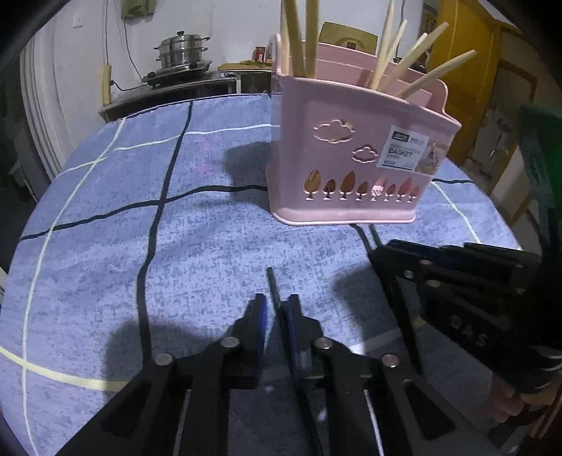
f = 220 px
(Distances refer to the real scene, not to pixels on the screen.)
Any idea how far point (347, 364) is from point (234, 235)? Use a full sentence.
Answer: Measured point to point, point (347, 364) and point (234, 235) are 0.117 m apart.
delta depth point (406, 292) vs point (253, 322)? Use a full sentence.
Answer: Relative to point (253, 322), point (406, 292) is further back by 0.038 m.
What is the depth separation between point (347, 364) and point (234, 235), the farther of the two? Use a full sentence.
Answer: The distance from the camera to point (234, 235) minus the distance to point (347, 364) comes out to 0.091 m.
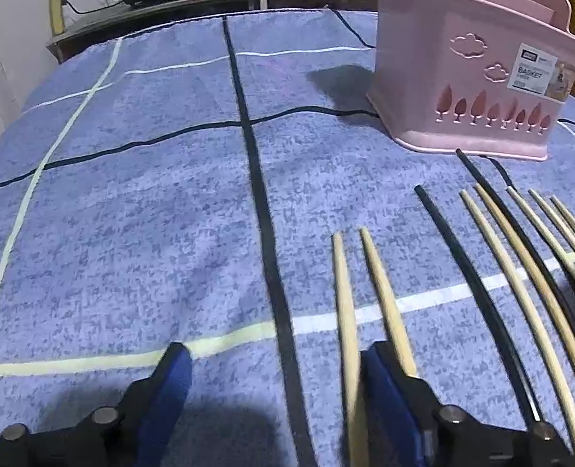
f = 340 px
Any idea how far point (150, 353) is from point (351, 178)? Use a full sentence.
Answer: Measured point to point, point (150, 353) and point (351, 178) are 0.133 m apart.
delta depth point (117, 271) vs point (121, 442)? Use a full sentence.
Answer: Relative to point (121, 442), point (117, 271) is further back by 0.083 m.
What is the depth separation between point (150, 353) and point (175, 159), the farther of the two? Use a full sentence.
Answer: The distance from the camera to point (175, 159) minus the distance to point (150, 353) comes out to 0.078 m.
